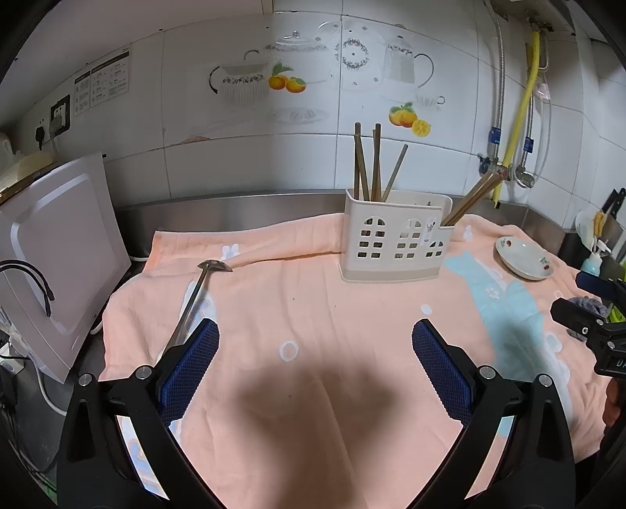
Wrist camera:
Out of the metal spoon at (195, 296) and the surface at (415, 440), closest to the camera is the surface at (415, 440).
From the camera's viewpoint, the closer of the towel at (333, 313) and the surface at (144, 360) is the surface at (144, 360).
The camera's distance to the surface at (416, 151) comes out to 17.2 in.
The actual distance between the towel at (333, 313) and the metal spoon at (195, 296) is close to 7.9 in.
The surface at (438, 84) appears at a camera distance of 14.1 in.
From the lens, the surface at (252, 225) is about 17.5 in away.
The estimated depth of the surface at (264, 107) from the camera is 14.1 in.
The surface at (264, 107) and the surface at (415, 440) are 20.4 in apart.
